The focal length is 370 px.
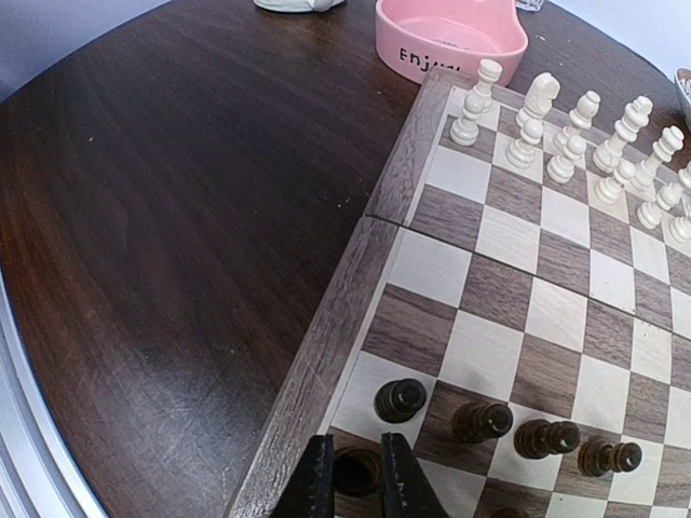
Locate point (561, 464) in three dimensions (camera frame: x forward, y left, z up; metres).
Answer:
(0.111, -0.083, -0.082)

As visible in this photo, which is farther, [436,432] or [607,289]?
[607,289]

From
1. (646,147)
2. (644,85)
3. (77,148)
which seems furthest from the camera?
(644,85)

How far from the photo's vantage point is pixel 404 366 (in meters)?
0.130

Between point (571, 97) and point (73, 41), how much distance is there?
20.91 inches

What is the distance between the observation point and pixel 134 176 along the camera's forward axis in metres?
0.200

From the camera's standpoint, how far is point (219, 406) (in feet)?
0.465

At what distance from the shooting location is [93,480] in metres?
0.117

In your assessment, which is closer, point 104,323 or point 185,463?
point 185,463

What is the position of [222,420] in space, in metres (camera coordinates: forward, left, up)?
(0.139, 0.054, -0.070)

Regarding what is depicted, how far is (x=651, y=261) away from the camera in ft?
0.516

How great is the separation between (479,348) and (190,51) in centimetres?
32.3

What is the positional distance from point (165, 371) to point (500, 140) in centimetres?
21.2

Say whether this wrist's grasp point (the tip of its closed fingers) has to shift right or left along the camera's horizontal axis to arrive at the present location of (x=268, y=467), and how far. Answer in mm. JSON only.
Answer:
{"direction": "left", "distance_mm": 30}

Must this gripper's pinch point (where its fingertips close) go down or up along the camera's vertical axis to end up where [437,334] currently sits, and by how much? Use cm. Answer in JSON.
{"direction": "up", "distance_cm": 2.5}

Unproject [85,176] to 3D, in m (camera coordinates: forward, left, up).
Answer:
(0.200, 0.180, 0.054)

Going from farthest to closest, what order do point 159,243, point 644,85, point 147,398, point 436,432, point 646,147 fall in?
point 644,85
point 646,147
point 159,243
point 147,398
point 436,432

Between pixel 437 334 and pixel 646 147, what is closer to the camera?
pixel 437 334

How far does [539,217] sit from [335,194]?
0.354 feet

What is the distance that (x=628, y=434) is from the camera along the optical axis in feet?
0.377

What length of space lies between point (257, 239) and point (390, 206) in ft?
0.227

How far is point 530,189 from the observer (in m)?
0.174

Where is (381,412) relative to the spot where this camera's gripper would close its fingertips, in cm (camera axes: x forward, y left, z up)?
(2.4, -0.9, 0.2)

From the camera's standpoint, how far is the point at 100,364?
0.145m

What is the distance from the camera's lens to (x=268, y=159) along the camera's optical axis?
20.8 cm

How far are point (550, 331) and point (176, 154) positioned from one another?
9.01 inches

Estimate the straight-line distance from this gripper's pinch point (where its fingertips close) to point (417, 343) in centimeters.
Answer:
5.3
